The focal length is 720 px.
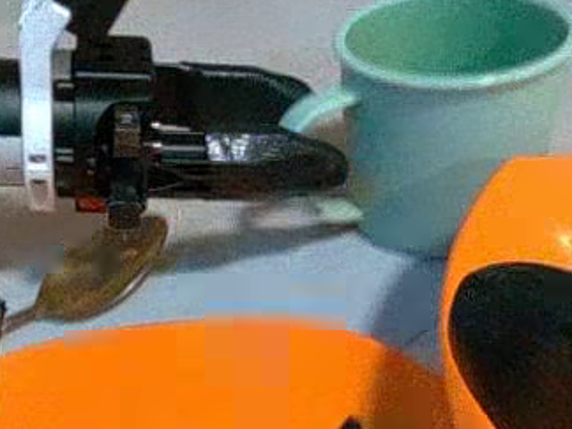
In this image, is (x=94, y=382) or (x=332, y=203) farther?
(x=332, y=203)

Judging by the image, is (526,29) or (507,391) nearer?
(507,391)

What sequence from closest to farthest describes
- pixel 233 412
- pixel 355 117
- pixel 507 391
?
pixel 507 391 → pixel 233 412 → pixel 355 117

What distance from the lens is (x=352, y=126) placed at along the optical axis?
0.28 m

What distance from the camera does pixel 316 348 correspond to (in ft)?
0.76

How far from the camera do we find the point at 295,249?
29.3cm

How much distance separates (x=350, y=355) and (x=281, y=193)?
65 mm

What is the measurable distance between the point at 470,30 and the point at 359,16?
47 millimetres

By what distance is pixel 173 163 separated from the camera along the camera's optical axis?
242 mm

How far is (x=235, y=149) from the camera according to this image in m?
0.25

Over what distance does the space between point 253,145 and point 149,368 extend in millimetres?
84

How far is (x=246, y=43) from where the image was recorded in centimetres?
45.1

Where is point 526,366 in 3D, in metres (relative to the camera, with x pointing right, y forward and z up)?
(0.028, 0.088, -0.018)

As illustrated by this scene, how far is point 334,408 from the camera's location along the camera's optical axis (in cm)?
22.1

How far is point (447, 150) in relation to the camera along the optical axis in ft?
0.86

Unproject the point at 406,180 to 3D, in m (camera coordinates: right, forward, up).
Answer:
(0.043, 0.273, 0.012)

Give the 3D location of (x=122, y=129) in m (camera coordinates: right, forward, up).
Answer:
(-0.054, 0.231, 0.028)

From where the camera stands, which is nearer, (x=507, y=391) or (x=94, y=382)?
(x=507, y=391)

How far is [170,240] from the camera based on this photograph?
0.30m

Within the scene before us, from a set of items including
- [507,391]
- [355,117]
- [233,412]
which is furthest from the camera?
[355,117]

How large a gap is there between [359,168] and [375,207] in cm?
1.6

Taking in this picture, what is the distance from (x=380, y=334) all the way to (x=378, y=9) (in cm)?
13.1

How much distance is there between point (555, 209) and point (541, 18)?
0.09 meters
